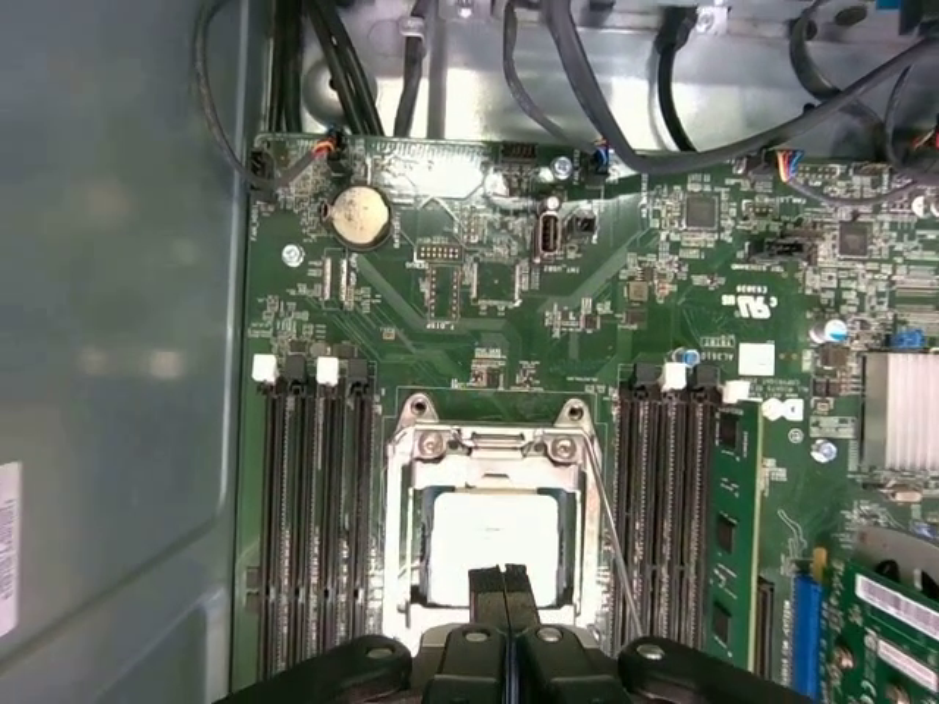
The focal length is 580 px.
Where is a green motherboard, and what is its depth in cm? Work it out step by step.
Location: (533, 294)
Edges: (242, 412), (861, 412)
Apparent size = 861 − 242 = 619 px
True size ≈ 22.4 cm
Distance from the camera = focal length × true size ÷ apparent size = 580 × 22.4 ÷ 619 = 21.0 cm
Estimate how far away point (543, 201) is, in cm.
19.8
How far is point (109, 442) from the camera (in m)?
0.129
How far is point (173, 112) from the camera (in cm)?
15.3
